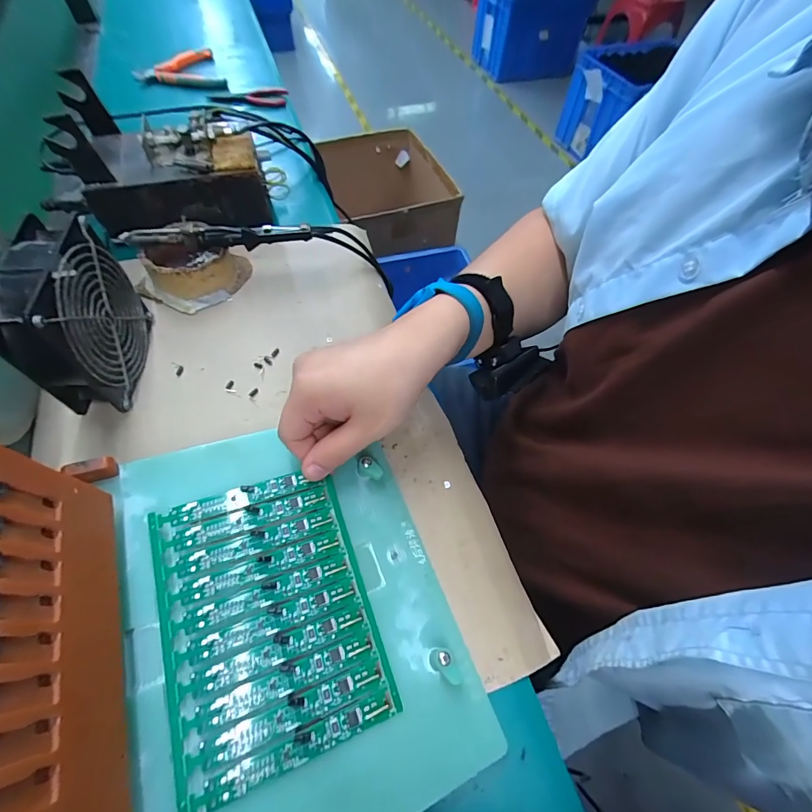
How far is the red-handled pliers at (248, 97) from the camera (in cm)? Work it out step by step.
Edges: (209, 98), (286, 98)
Actual size parallel to the image plane ≈ 12.9 cm
Size in pixels = 286 - 209 = 77 px
Focal length ≈ 400 px
Distance = focal length * actual size / size in pixels = 400 * 12.9 / 77 = 67.0 cm
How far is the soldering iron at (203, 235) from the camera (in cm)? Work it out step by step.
Edges: (121, 233), (311, 238)
Actual size parallel to the image plane ≈ 19.4 cm
Size in pixels = sqrt((311 - 121)^2 + (238 - 233)^2) = 190 px
Distance = focal length * actual size / size in pixels = 400 * 19.4 / 190 = 40.8 cm
